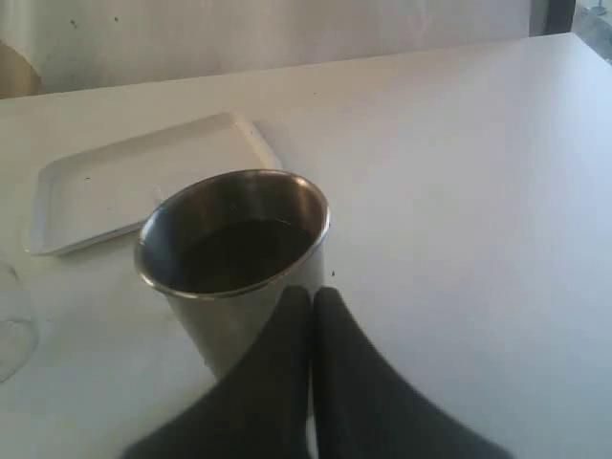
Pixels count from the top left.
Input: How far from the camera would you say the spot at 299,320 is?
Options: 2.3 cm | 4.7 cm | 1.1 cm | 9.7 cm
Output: 9.7 cm
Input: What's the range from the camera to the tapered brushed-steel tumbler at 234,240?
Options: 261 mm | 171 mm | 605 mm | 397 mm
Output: 261 mm
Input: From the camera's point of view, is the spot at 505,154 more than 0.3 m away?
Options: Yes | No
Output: Yes
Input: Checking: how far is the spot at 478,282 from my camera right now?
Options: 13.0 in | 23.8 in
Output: 13.0 in
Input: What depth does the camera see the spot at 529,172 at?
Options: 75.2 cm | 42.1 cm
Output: 42.1 cm
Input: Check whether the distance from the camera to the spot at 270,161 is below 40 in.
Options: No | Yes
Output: Yes
